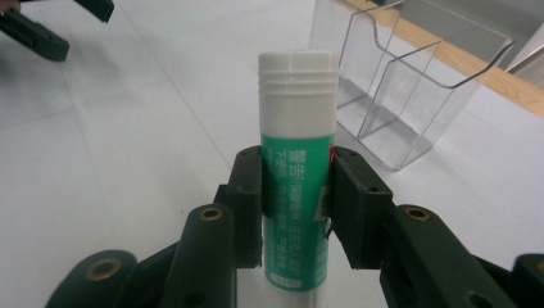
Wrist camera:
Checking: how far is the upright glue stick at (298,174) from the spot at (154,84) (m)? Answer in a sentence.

From the upright glue stick at (298,174) to the spot at (154,84) it is 0.251 m.

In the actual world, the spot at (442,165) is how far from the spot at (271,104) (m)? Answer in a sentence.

Measured point to point, the spot at (442,165) and the spot at (271,104) are 0.215 m apart.

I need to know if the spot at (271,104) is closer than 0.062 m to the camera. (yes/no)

no

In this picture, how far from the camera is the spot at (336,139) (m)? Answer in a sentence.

The depth at the spot at (336,139) is 0.254 m.

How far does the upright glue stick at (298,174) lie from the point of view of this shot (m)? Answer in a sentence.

The distance from the camera to the upright glue stick at (298,174) comes out to 0.088 m.

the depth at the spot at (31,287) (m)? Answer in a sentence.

The estimated depth of the spot at (31,287) from the camera is 0.162 m.

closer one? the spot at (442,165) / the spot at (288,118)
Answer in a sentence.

Measured from the camera, the closer of the spot at (442,165) and the spot at (288,118) is the spot at (288,118).

